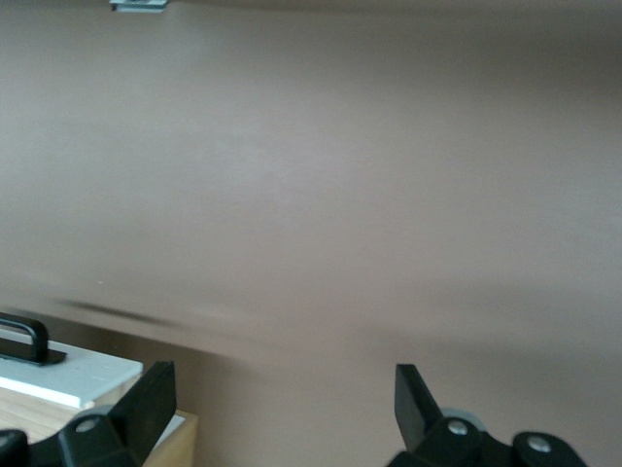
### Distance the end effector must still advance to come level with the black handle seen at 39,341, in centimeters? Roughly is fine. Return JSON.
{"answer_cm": 18}

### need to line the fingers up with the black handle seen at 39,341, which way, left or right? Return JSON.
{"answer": "left"}

